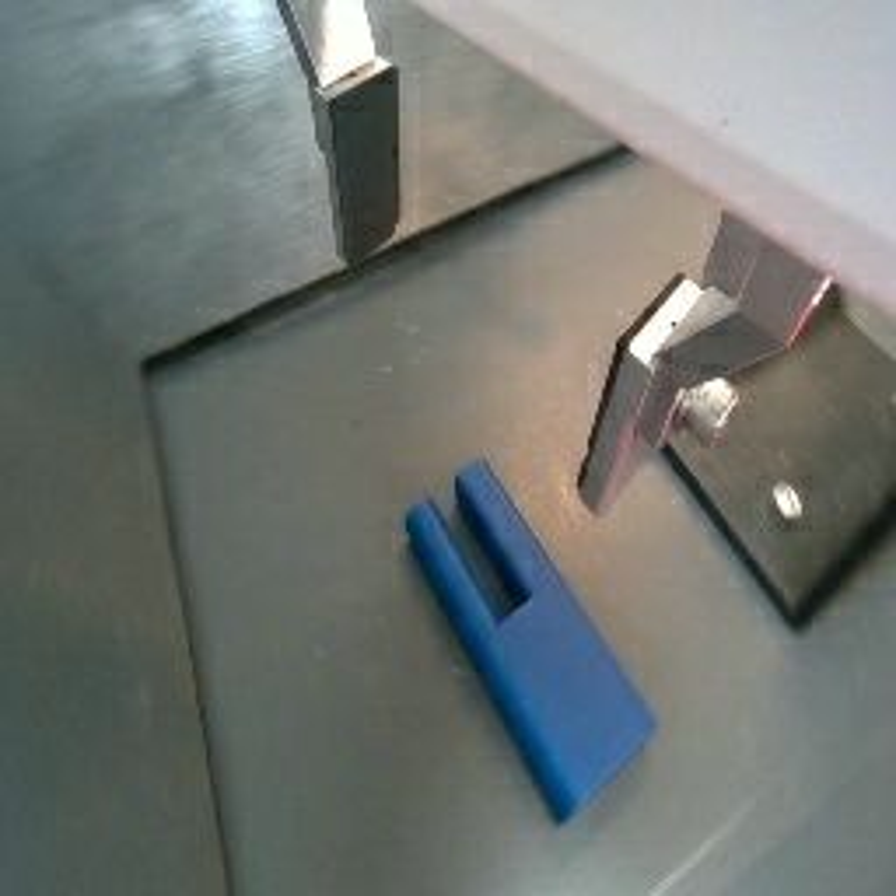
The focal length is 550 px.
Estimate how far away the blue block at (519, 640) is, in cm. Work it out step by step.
Real span ≈ 3.9 cm
Endpoints: (478, 663), (580, 609)
Span in the image = √((580 - 478)² + (663 - 609)²) = 115 px
Depth = focal length × real span / span in the image = 550 × 3.9 / 115 = 18.7 cm
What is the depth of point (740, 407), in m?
0.247
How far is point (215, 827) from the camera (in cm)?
17.3
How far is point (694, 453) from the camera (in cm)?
23.7
